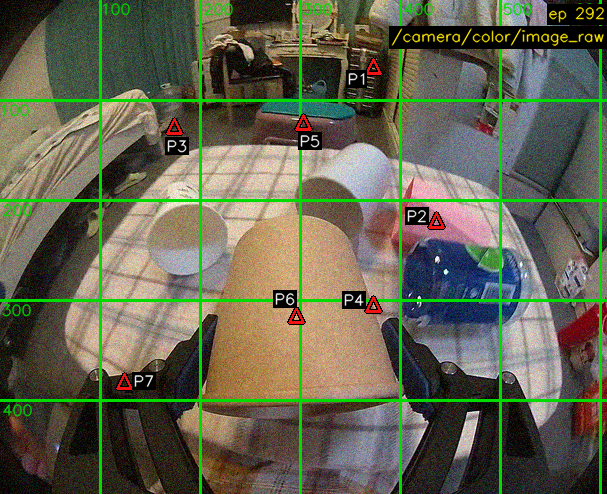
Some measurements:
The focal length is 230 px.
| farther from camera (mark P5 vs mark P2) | Mark P5. |
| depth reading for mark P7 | 57 mm. |
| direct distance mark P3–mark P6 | 2626 mm. |
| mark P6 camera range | 79 mm. |
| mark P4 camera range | 187 mm. |
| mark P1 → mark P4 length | 2211 mm. |
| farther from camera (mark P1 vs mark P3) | Mark P3. |
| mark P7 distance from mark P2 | 233 mm. |
